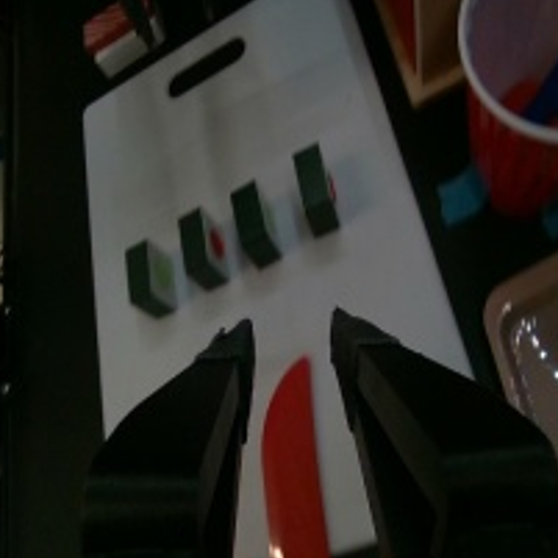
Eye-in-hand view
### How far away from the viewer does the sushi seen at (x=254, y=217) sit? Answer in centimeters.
31.6 cm

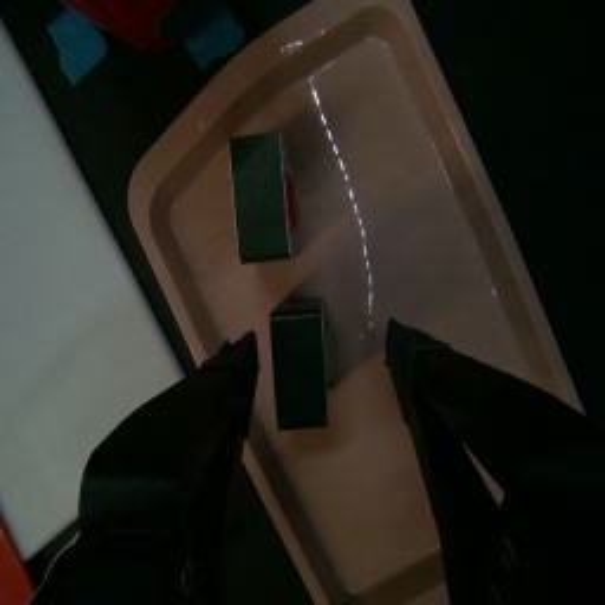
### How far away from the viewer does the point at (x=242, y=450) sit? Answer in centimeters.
12.2 cm

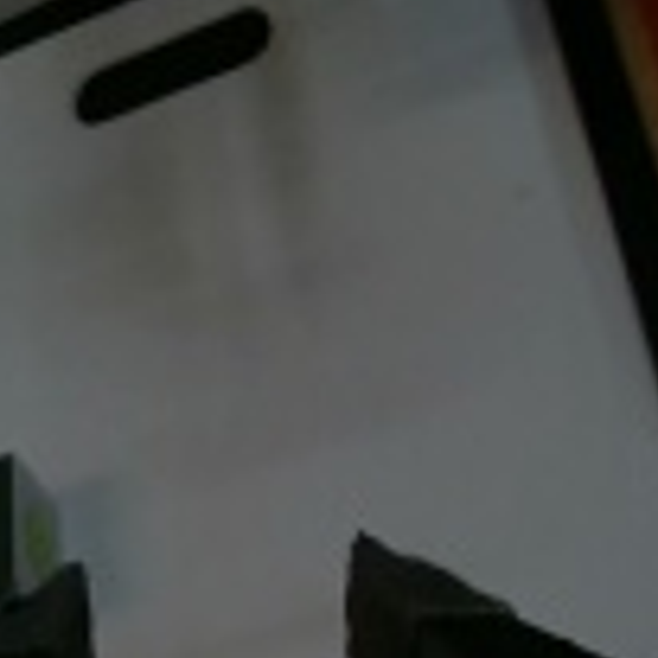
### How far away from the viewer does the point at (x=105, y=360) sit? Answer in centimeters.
36.3 cm

